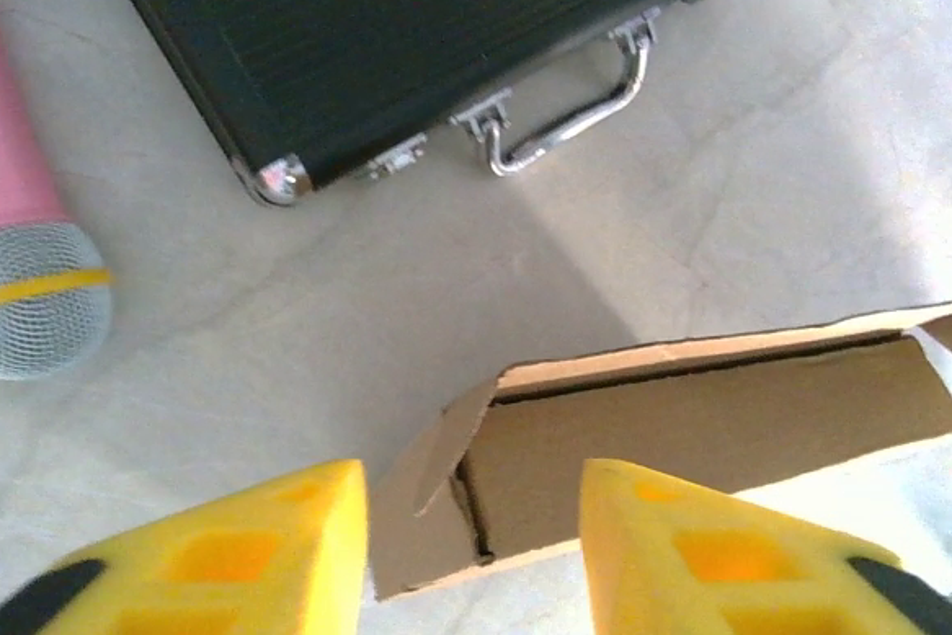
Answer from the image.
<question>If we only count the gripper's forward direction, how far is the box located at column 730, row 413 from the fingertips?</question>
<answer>9.3 centimetres</answer>
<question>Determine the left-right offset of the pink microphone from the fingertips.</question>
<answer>left by 13.7 centimetres</answer>
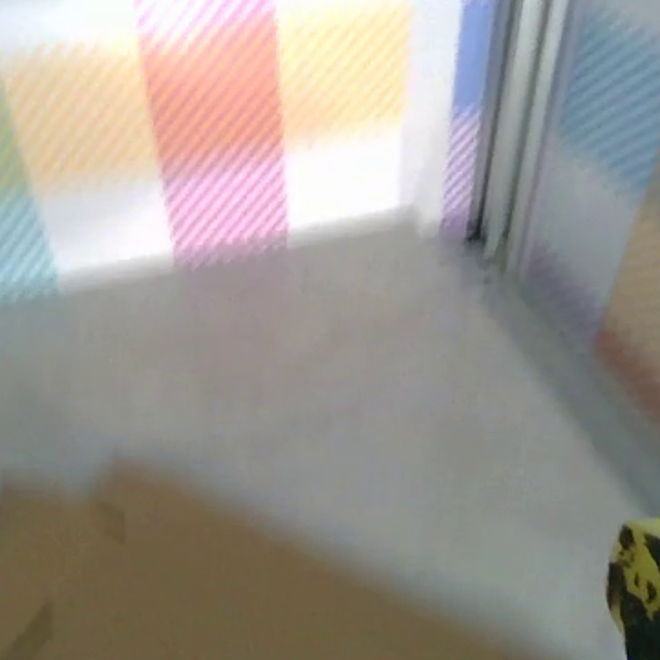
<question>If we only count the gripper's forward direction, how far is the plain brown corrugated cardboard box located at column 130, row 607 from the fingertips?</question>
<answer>16.6 centimetres</answer>
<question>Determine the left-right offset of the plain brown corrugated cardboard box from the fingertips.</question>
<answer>left by 5.3 centimetres</answer>
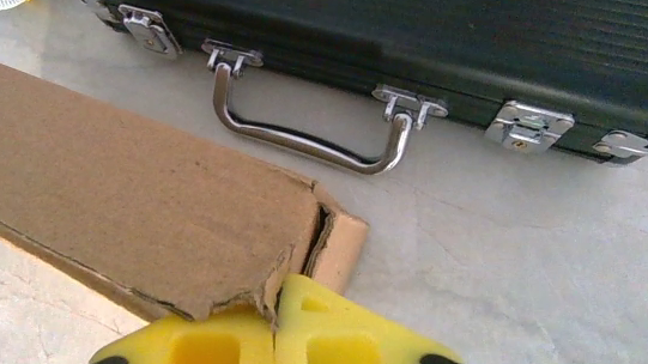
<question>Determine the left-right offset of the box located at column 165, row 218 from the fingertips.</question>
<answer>left by 2.0 centimetres</answer>
